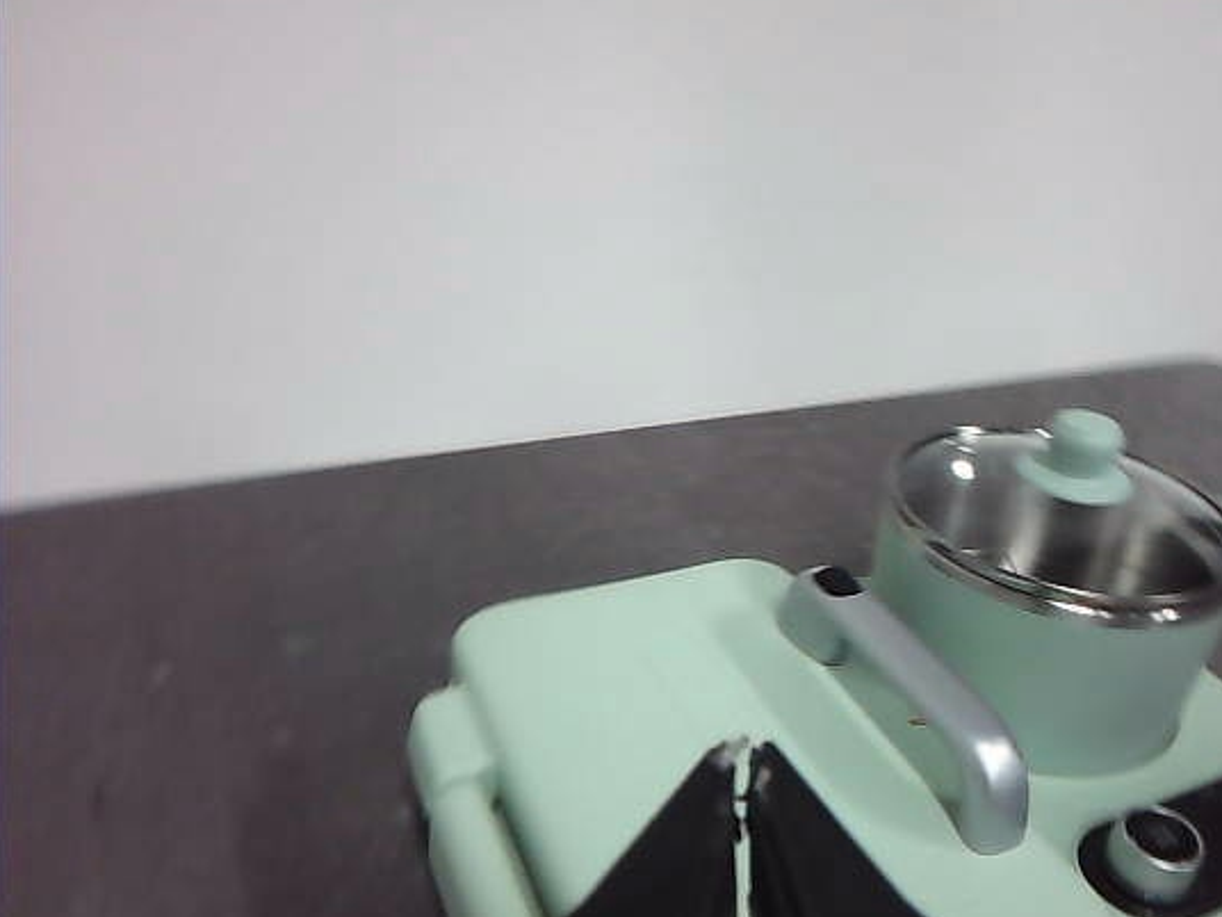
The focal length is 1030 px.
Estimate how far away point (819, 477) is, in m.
0.786
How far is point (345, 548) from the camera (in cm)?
63.5
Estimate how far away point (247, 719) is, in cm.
49.8
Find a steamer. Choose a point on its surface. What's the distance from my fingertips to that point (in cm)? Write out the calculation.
Where the fingertips would meet: at (750, 779), depth ~ 12.3 cm
Steamer: at (1065, 628), depth ~ 40.2 cm
Ahead = object depth - fingertip depth = 40.2 - 12.3 = 27.9 cm
Right of the fingertips ~ 12.4 cm
Down from the fingertips ~ 0.8 cm
Total distance = sqrt(ahead**2 + right**2 + down**2) = sqrt(27.9**2 + 12.4**2 + 0.8**2) = 30.5 cm
